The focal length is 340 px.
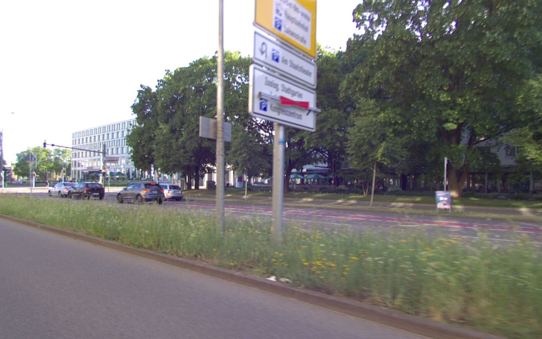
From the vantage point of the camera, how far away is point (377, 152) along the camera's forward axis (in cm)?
2076

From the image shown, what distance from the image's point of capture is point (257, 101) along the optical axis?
5.35 meters

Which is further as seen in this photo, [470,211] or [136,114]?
[136,114]

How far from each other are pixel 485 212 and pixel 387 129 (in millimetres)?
8840

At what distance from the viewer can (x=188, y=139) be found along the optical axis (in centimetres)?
3314

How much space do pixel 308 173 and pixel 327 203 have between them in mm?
44737

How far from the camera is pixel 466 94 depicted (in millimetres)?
19696

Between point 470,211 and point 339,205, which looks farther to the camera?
point 339,205

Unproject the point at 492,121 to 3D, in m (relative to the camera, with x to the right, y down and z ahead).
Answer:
(12.45, -2.65, 19.71)

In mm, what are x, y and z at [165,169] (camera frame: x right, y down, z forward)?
(-10663, -39, 33326)

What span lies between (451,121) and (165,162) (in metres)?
24.7

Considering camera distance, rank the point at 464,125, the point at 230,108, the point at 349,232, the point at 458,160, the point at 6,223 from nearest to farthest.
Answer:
the point at 349,232, the point at 6,223, the point at 458,160, the point at 464,125, the point at 230,108

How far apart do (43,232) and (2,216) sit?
5114 mm

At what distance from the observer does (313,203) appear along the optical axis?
2733 centimetres

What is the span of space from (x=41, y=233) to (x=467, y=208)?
22.8m

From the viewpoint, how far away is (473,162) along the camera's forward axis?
21697 millimetres

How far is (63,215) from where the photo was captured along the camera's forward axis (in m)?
10.4

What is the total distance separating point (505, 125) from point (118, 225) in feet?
86.2

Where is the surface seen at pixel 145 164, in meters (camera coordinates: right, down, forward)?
(-16.65, -0.66, 43.51)

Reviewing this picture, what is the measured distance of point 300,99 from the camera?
637 cm

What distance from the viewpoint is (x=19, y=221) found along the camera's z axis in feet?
35.4

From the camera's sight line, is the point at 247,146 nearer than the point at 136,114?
Yes

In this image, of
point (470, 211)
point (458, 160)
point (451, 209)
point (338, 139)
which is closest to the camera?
point (451, 209)
